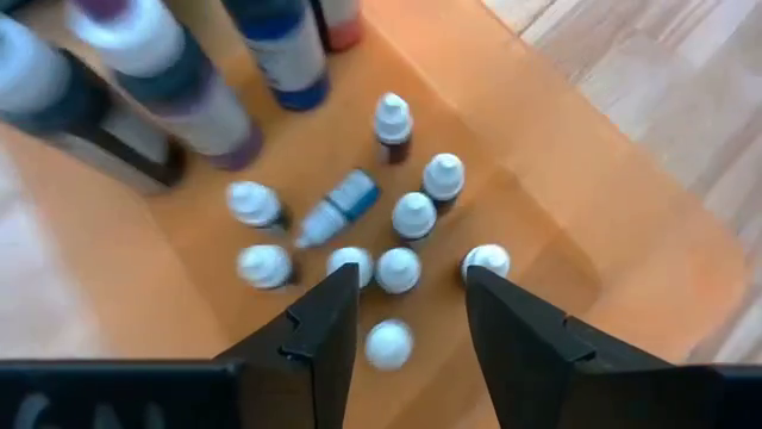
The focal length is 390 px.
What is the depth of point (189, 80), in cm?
14.4
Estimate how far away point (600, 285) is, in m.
0.188
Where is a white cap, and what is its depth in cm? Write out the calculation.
Position in the image: (389, 335)
Edge pixels: (389, 319), (389, 370)
Apparent size = 370 − 319 = 51 px
True size ≈ 2.0 cm
Depth = focal length × true size ÷ apparent size = 390 × 2.0 ÷ 51 = 15.3 cm
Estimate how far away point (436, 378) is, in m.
0.178
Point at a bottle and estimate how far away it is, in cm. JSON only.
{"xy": [60, 105], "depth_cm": 13.5}
